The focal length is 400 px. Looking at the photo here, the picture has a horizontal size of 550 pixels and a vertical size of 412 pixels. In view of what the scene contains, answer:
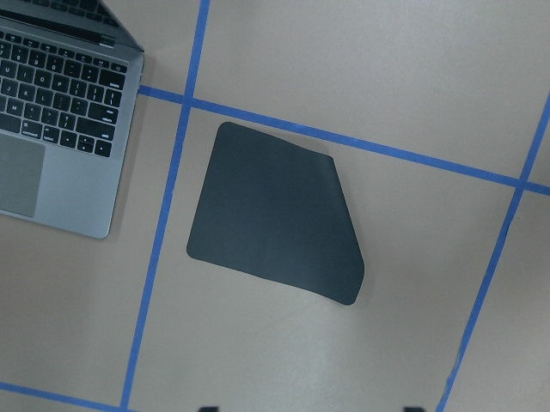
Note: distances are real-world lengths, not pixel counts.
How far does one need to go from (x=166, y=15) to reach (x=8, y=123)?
0.687ft

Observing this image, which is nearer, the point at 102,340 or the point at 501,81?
the point at 501,81

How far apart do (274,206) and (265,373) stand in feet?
0.705

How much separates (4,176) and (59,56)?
0.148 m

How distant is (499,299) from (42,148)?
22.16 inches

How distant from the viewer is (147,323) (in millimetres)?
485

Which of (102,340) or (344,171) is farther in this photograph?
(102,340)

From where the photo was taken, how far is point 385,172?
453 millimetres

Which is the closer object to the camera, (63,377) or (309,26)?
(309,26)

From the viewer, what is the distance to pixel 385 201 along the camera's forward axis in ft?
1.508

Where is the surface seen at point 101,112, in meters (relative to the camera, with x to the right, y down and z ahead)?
(-0.189, -0.100, 0.432)

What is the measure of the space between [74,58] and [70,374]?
38.0 cm

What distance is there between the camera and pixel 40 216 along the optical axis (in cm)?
45.4

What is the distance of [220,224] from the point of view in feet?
1.517

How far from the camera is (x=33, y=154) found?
440mm

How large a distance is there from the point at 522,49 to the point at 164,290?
0.489m

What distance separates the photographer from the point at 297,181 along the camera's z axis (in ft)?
1.487

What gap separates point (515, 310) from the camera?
485mm

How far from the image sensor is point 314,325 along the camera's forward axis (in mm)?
487

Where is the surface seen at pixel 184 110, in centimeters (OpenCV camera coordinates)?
(-10.1, -10.5, 44.0)

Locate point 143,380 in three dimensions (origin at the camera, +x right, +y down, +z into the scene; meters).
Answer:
(-0.167, 0.222, 0.499)
